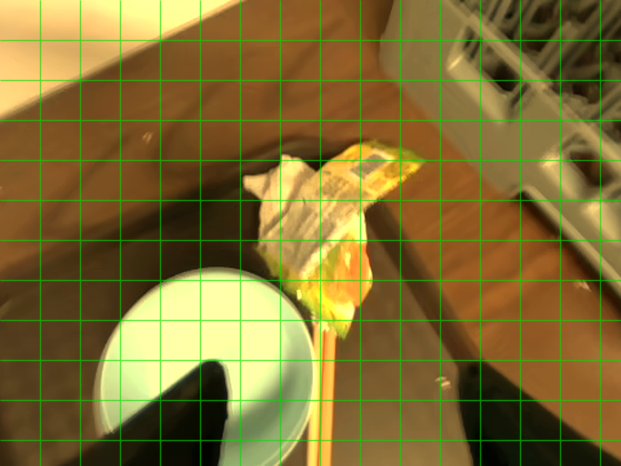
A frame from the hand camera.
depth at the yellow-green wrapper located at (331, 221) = 26.4 centimetres
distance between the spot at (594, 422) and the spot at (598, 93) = 25.7 centimetres
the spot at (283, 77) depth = 36.0 centimetres
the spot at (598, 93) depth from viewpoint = 32.8 centimetres
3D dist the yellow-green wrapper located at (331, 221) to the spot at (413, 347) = 10.9 centimetres
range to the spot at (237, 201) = 32.6 centimetres
